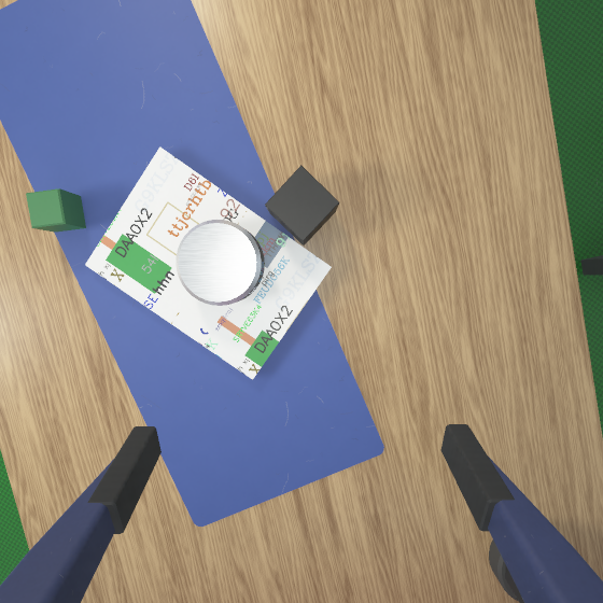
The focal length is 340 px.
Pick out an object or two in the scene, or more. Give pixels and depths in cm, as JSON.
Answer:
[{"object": "block", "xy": [302, 205], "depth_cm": 32.5}, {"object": "book", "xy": [155, 281], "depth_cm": 37.2}, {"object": "can", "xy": [220, 263], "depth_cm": 33.4}, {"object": "cube", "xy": [55, 210], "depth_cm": 34.5}]

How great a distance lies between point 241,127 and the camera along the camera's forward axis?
0.37m

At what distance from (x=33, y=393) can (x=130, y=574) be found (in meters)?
0.25

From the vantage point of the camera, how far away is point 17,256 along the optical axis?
387mm

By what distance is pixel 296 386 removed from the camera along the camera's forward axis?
1.281 ft

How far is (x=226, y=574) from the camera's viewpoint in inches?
16.22

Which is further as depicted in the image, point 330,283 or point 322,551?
point 322,551

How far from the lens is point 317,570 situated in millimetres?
409

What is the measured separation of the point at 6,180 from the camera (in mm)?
381

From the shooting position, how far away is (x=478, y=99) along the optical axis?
36.5 cm

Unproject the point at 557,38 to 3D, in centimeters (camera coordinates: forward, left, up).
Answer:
(123.9, -92.7, 95.5)

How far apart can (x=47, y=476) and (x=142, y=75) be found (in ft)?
1.55

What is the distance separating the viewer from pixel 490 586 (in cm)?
40.6

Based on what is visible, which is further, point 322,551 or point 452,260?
point 322,551

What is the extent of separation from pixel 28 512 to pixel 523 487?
0.59 m

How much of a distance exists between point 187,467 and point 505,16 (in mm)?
604

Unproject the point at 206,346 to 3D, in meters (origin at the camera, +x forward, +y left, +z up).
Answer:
(0.376, 0.105, -0.049)
